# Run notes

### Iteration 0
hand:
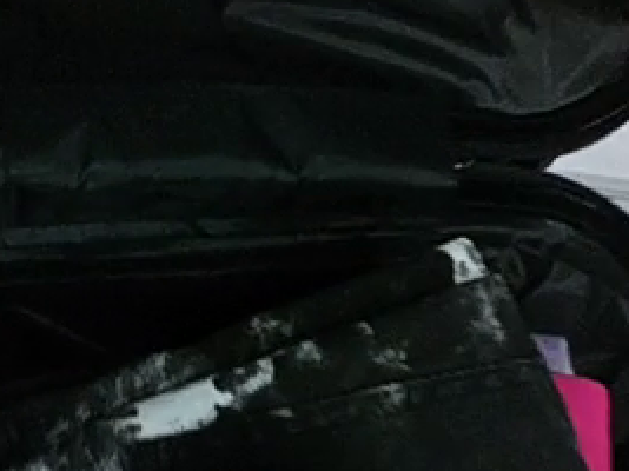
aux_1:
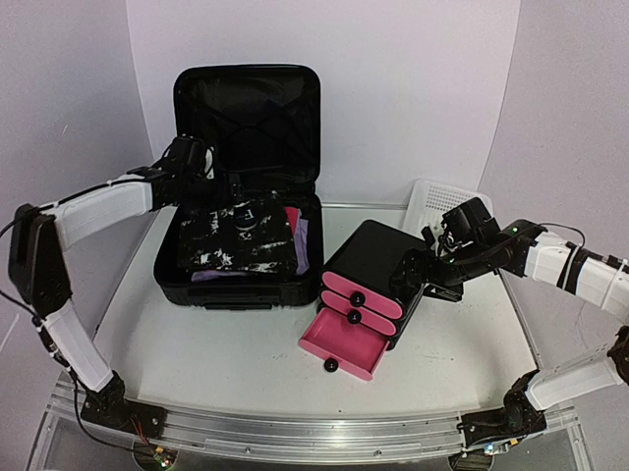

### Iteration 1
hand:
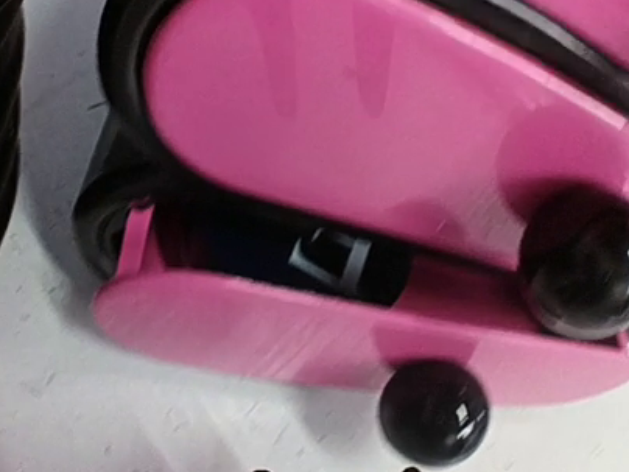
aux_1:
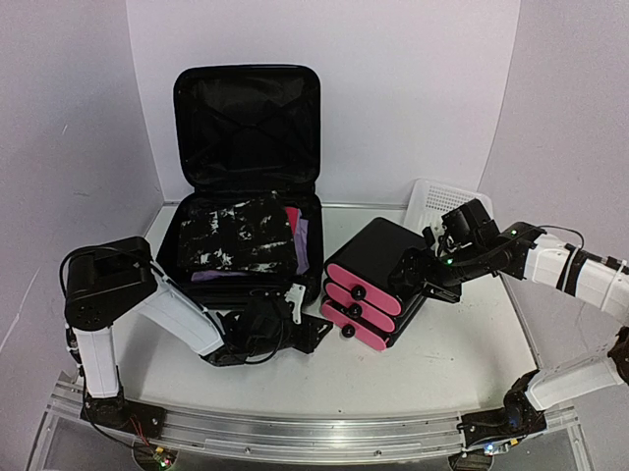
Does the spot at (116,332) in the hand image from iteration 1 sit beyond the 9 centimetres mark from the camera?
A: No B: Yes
B
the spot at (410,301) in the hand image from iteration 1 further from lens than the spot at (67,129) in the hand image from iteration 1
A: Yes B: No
B
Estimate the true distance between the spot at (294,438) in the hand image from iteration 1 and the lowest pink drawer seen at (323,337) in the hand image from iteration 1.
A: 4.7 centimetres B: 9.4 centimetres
A
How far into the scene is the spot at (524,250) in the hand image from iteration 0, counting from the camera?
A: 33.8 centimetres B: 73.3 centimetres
A
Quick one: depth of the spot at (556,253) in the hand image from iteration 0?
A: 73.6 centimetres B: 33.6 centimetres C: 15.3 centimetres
B
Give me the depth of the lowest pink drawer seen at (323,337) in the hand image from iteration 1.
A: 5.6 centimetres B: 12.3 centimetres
B
